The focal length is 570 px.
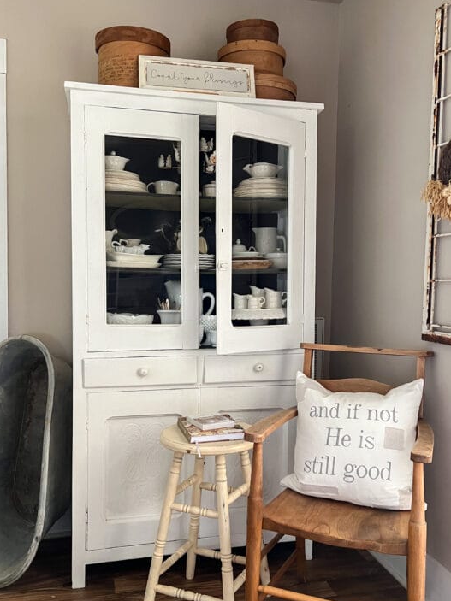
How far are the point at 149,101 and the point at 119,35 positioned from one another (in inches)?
12.1

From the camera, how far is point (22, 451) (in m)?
2.48

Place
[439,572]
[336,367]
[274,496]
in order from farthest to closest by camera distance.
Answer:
[336,367], [274,496], [439,572]

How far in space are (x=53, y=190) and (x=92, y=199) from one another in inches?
19.8

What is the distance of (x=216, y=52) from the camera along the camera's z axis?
2618mm

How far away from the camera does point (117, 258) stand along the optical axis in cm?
213

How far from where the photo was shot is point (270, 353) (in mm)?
2241

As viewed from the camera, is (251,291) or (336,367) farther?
(336,367)

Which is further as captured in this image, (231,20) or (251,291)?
(231,20)

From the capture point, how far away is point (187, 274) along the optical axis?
7.18 feet

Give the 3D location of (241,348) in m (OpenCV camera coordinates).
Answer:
(0.06, 0.18, 2.14)

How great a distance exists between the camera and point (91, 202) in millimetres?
2072

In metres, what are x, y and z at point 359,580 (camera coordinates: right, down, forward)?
(0.51, 1.08, 2.15)

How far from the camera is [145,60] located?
2.16m

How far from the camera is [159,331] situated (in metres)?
2.15

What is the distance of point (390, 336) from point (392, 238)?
1.31 feet

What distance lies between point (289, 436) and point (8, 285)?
135cm

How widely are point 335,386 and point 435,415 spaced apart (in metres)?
0.36

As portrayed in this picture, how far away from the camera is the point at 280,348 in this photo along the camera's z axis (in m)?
2.23

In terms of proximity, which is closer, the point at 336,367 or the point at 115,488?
the point at 115,488

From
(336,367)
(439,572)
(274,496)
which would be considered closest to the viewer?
(439,572)

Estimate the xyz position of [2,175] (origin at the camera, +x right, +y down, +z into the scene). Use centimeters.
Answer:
(-94, -53, 241)

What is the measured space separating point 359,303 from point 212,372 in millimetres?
788
